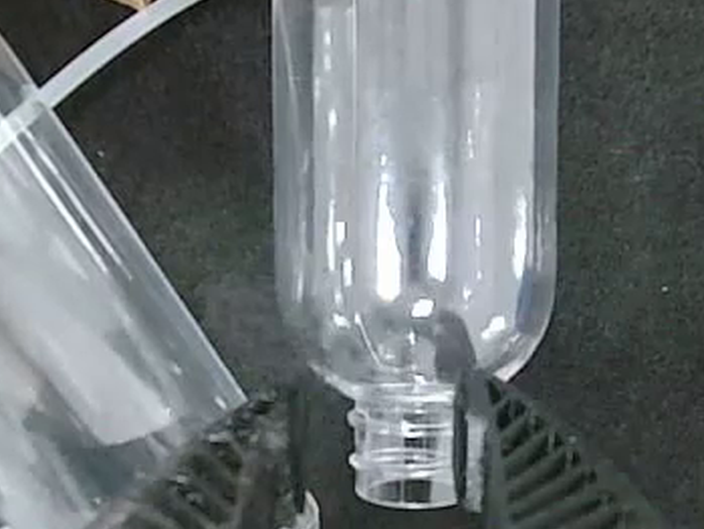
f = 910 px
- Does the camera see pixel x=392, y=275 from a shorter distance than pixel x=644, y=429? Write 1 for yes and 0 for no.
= 1
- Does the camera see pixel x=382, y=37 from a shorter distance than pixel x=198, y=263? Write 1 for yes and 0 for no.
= 1
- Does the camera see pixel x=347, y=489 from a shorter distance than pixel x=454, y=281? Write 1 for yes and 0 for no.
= 0
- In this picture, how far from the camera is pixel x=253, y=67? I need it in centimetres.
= 16.2
